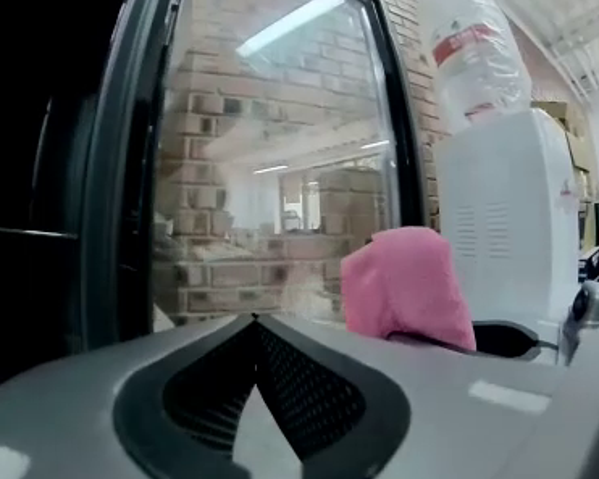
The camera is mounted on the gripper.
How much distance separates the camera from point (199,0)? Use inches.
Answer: 5.8 in
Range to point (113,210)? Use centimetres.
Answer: 10.0 cm
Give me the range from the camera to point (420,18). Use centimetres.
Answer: 54.3 cm
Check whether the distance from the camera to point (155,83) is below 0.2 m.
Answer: Yes
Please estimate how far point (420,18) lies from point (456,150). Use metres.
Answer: 0.451 m
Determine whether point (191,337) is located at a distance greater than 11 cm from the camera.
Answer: No
